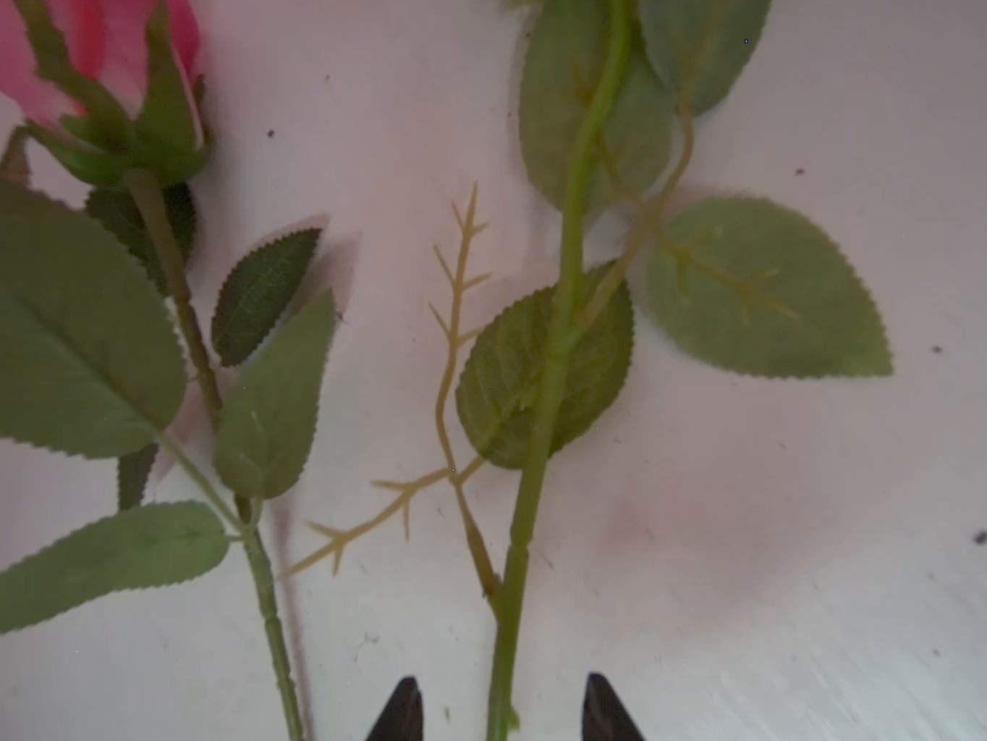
If the green stem at (522, 534) should be pushed away from the pink-bud stem at (270, 594), do the fingers go on its right or left side in the camera image?

Left.

Would moving the gripper leftward in the image take it from the pink-bud stem at (270, 594) toward the green stem at (522, 534)?

No.

